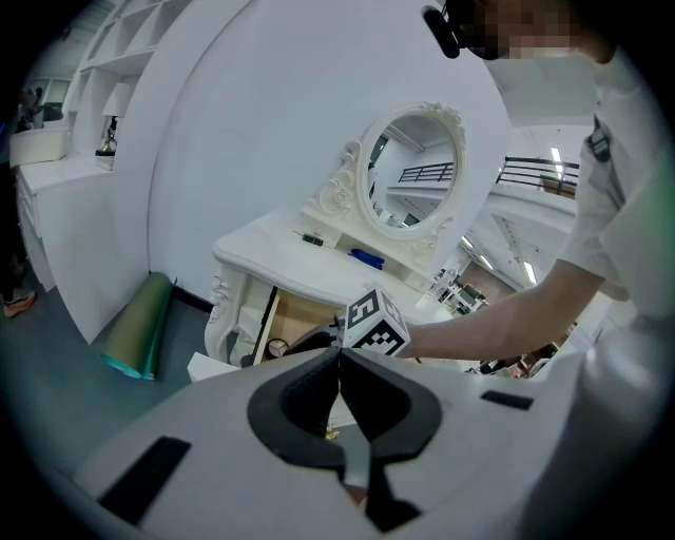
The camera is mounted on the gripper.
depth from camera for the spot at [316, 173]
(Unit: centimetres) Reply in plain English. From the viewpoint of this photo, the spot at [316, 173] is 60.7 cm away.
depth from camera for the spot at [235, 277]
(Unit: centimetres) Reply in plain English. From the viewpoint of this photo, the spot at [235, 277] is 32.2 cm away.
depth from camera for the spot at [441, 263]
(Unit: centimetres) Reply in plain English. From the viewpoint of this photo, the spot at [441, 263] is 86.1 cm away.
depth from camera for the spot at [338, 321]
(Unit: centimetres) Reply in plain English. From the viewpoint of this photo, the spot at [338, 321] is 23.4 cm away.
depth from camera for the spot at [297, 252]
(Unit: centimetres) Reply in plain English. From the viewpoint of this photo, the spot at [297, 252] is 43.2 cm away.
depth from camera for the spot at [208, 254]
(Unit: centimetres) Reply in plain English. From the viewpoint of this photo, the spot at [208, 254] is 69.6 cm away.
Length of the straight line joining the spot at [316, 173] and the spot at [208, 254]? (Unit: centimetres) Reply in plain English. Straight-line distance, the spot at [316, 173] to the spot at [208, 254]: 67.9 cm.
